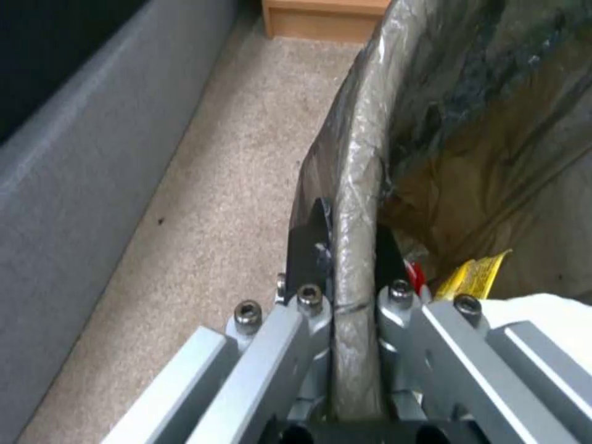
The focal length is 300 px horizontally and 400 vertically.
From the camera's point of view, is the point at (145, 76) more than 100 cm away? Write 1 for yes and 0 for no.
0

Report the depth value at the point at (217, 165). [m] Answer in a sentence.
Measured from the camera, the point at (217, 165) is 0.519 m away.

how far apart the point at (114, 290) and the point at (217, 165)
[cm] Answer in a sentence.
The distance of the point at (114, 290) from the point at (217, 165) is about 21.7 cm.

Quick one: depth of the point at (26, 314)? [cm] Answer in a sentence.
The camera sees the point at (26, 314) at a depth of 31.7 cm.

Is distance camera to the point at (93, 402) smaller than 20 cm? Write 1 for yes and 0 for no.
0

